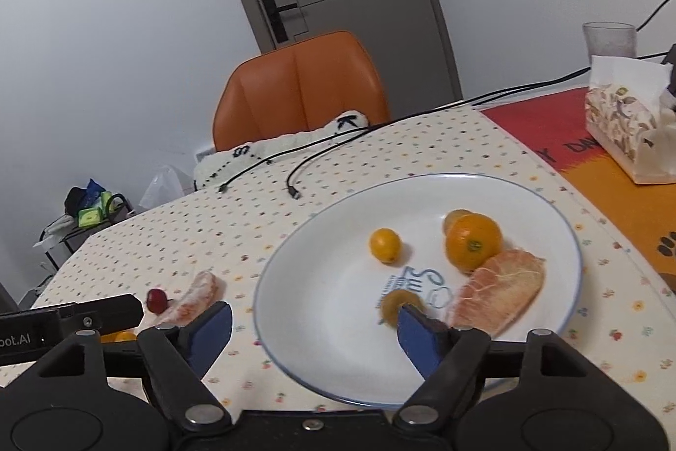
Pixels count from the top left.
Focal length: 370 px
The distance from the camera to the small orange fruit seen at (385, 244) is 26 cm.
